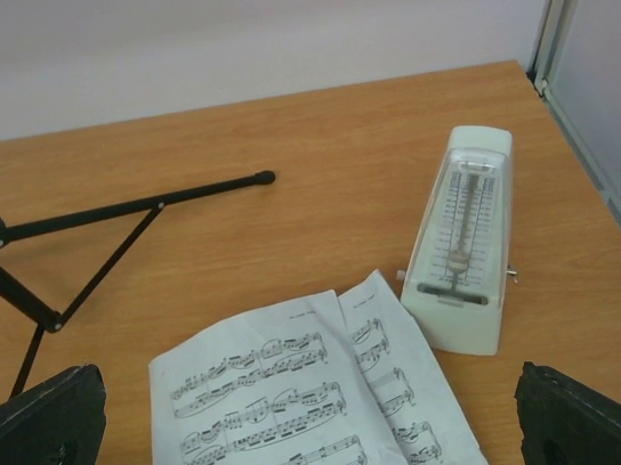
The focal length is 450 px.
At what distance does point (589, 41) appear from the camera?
55.7 cm

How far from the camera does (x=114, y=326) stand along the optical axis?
476 mm

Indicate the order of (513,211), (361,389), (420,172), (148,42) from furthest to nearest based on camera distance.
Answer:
(148,42) > (420,172) > (513,211) > (361,389)

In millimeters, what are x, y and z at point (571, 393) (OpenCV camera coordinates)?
(45, 28, 77)

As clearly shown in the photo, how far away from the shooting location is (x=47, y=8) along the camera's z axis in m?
0.57

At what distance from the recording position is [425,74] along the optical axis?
67.2cm

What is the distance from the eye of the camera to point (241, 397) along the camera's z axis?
37.7cm

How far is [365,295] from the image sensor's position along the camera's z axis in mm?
415

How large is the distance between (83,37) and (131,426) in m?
0.51

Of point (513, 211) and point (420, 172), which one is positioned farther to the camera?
point (420, 172)

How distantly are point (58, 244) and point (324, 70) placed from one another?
439 millimetres

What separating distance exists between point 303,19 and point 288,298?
38.3cm

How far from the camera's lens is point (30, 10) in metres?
0.57

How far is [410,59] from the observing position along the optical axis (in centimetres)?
66.0

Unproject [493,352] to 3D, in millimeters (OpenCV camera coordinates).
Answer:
(161, 106, 395)

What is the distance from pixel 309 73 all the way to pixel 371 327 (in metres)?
0.42

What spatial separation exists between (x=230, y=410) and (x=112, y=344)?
0.17 m

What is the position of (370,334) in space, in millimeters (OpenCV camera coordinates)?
(54, 91, 402)

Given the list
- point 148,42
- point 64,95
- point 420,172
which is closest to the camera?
point 420,172

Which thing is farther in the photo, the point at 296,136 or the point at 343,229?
the point at 296,136

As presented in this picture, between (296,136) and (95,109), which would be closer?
(296,136)

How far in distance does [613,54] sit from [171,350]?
58.5 cm

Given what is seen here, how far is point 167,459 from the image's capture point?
37.9 cm
